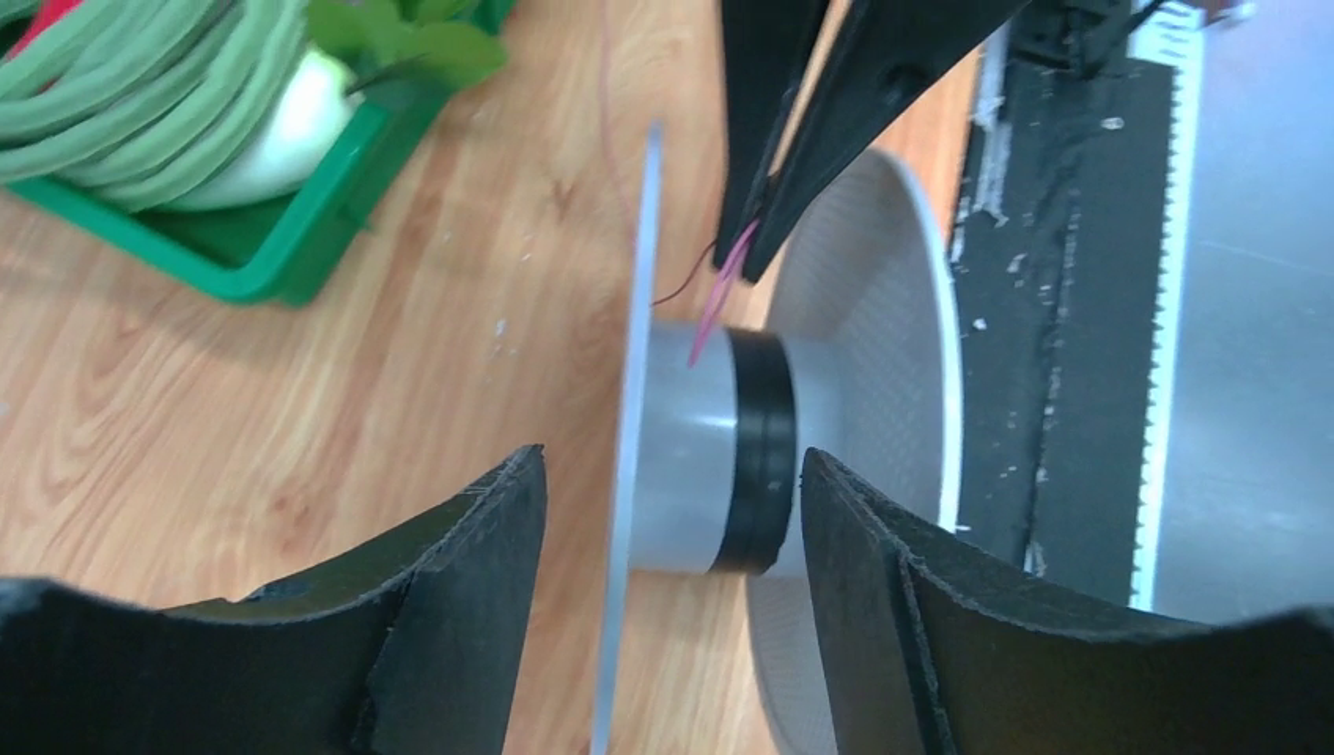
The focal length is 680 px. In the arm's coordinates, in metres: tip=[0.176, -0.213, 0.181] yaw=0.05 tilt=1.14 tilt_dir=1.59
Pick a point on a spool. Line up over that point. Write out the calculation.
Spool: pixel (840, 381)
Going straight down, the gripper lands at: (665, 481)
Gap right in the picture: about 0.051 m
Gap up in the picture: about 0.031 m
Picture right, in the arm's axes = (cos(yaw), sin(yaw)) = (cos(0.05), sin(0.05)) = (0.999, 0.050)
Picture up, in the arm's axes = (-sin(yaw), cos(yaw)) = (-0.050, 0.999)
Move = gap right * picture right + gap up * picture up = 0.051 * (0.999, 0.050) + 0.031 * (-0.050, 0.999) = (0.049, 0.034) m
New position = tip + move = (0.176, -0.213) + (0.049, 0.034) = (0.225, -0.179) m
Distance to move = sqrt(0.049^2 + 0.034^2) = 0.060 m
Lined up to begin with (within 0.02 m)? 0.060 >= 0.02, so no
